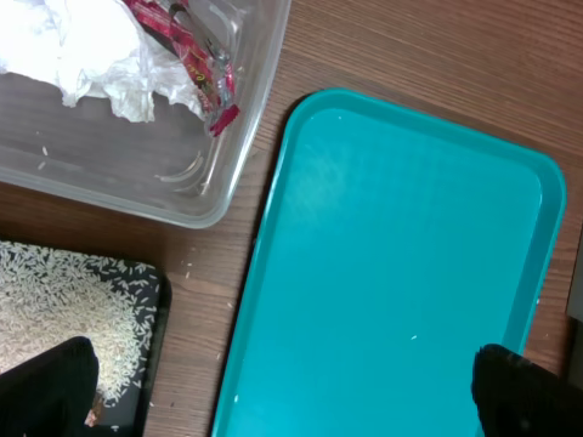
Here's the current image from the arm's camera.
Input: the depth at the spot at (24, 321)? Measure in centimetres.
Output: 30.6
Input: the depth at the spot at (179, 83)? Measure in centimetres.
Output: 29.5
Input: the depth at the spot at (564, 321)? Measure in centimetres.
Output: 44.5
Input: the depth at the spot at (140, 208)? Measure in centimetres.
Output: 30.9
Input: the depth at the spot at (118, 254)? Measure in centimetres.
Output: 32.5
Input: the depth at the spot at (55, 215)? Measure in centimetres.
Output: 31.1
